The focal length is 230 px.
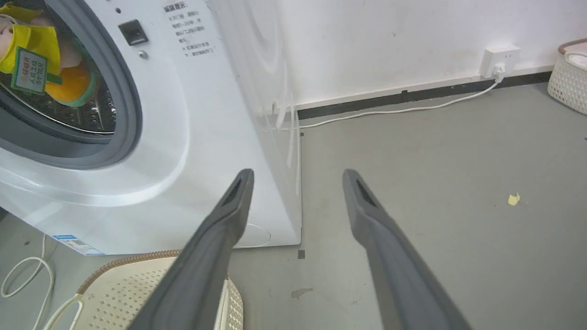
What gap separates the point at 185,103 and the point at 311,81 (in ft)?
1.96

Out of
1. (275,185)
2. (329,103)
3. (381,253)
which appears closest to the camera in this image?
(381,253)

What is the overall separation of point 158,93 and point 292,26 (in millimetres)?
538

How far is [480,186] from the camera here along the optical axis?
543 millimetres

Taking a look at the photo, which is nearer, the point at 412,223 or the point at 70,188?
the point at 70,188

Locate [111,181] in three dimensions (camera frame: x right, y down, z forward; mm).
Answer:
(-326, 37, 396)

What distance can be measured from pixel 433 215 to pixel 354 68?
51.3cm

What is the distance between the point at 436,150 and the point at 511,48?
437mm

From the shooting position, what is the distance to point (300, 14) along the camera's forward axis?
648mm

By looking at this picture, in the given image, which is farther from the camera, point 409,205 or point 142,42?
point 409,205

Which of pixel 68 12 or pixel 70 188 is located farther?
pixel 70 188

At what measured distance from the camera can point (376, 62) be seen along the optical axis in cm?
73.6

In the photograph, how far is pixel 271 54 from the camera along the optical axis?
1.481ft

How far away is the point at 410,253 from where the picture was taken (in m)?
0.07

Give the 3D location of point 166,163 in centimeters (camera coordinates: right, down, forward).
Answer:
(-20.1, 0.4, 35.6)

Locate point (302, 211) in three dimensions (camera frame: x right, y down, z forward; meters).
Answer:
(0.030, 0.136, 0.602)

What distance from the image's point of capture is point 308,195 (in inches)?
24.95

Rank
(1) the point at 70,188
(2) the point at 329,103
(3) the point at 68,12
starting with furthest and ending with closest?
(2) the point at 329,103, (1) the point at 70,188, (3) the point at 68,12

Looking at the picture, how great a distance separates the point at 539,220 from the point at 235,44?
688 mm

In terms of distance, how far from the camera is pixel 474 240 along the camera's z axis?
0.46 m

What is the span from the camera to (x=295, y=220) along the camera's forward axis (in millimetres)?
468

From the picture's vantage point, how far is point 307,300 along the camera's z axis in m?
0.45

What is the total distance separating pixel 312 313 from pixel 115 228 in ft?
1.49
